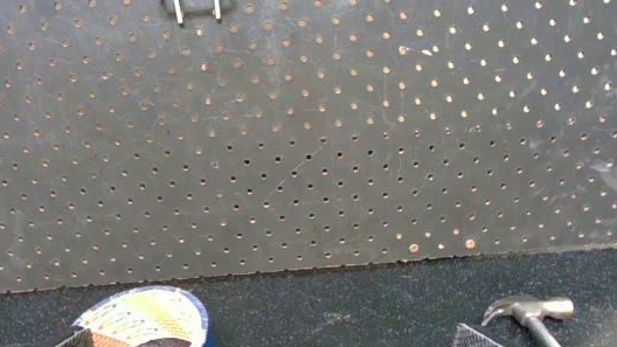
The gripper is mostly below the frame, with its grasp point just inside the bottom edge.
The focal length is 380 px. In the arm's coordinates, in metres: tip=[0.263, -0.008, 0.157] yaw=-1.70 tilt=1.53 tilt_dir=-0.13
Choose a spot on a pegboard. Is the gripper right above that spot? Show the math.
Pegboard: pixel (318, 133)
Where the gripper would land: below the image
Offset right in the image ≈ 0.031 m
Offset up in the image ≈ 0.231 m
Image right, in the arm's axes = (cos(yaw), sin(yaw)) = (cos(-1.70), sin(-1.70)) = (-0.129, -0.992)
Image up, in the arm's axes = (-sin(yaw), cos(yaw)) = (0.992, -0.129)
Move = offset right × image right + offset up × image up = 0.031 × (-0.129, -0.992) + 0.231 × (0.992, -0.129) = (0.225, -0.061) m
New position = tip + move = (0.263, -0.008) + (0.225, -0.061) = (0.488, -0.069) m
Distance to move = √(0.225² + (-0.061)²) = 0.233 m
Lined up (within 0.02 m)? 0.233 ≥ 0.02, so no
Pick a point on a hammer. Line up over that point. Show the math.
Hammer: pixel (524, 307)
Where the gripper would land: below the image
Offset right in the image ≈ 0.171 m
Offset up in the image ≈ 0.136 m
Image right, in the arm's axes = (cos(yaw), sin(yaw)) = (cos(-1.70), sin(-1.70)) = (-0.129, -0.992)
Image up, in the arm's axes = (-sin(yaw), cos(yaw)) = (0.992, -0.129)
Move = offset right × image right + offset up × image up = 0.171 × (-0.129, -0.992) + 0.136 × (0.992, -0.129) = (0.113, -0.187) m
New position = tip + move = (0.263, -0.008) + (0.113, -0.187) = (0.376, -0.195) m
Distance to move = √(0.113² + (-0.187)²) = 0.218 m
Lined up before the move (within 0.02 m)? 0.218 ≥ 0.02, so no
